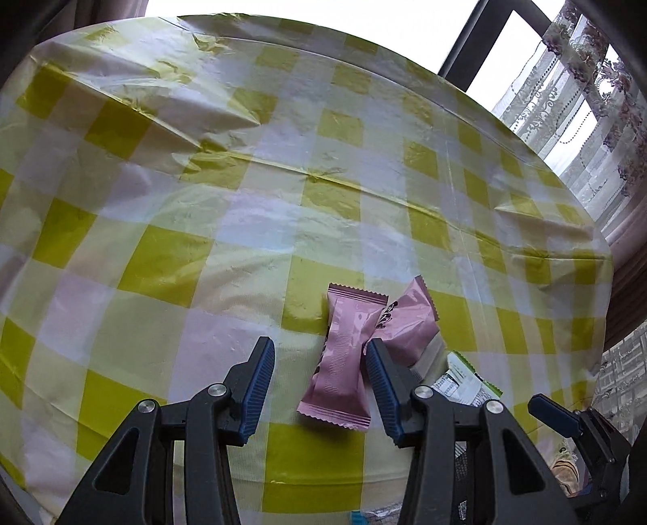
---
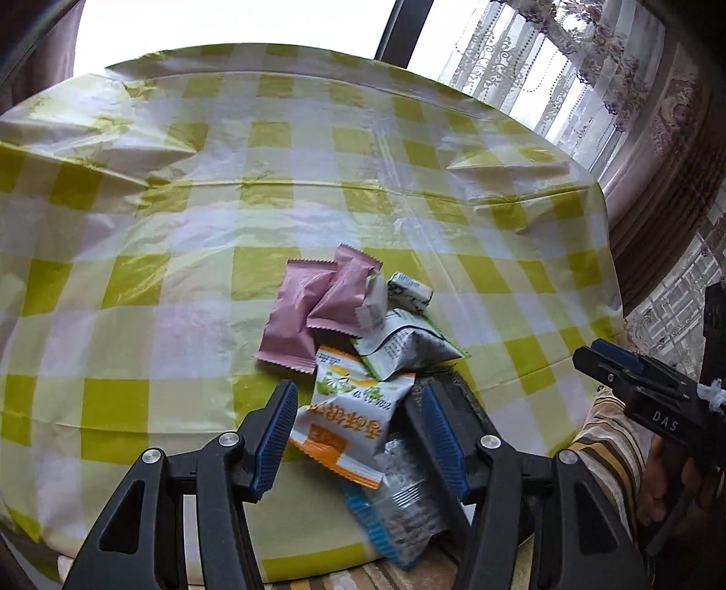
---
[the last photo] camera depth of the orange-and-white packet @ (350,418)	13 cm
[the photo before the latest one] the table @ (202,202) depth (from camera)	17 cm
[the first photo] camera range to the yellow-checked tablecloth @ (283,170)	22 cm
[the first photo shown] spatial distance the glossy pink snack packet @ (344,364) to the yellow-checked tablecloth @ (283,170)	18 cm
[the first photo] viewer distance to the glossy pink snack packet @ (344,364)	12 cm
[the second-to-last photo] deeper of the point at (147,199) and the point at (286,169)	The point at (286,169)
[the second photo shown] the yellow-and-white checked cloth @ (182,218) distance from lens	21 cm
